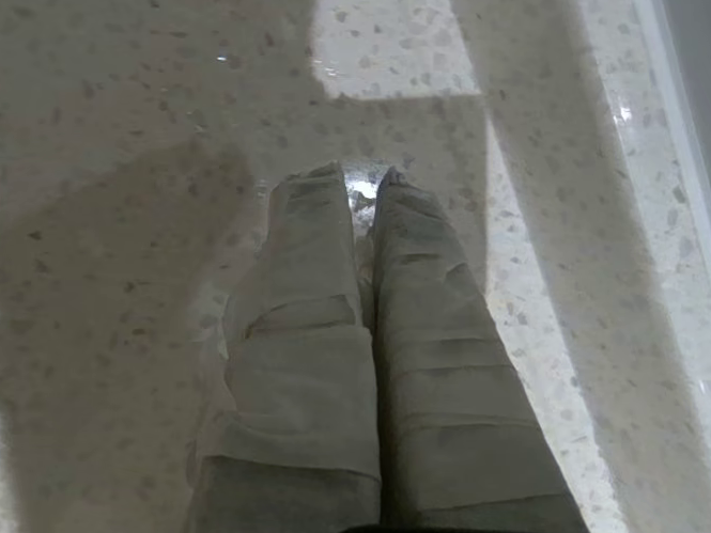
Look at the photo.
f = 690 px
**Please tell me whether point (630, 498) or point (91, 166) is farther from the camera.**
point (630, 498)

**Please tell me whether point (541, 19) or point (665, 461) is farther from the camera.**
point (665, 461)

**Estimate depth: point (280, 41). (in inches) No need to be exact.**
about 6 inches

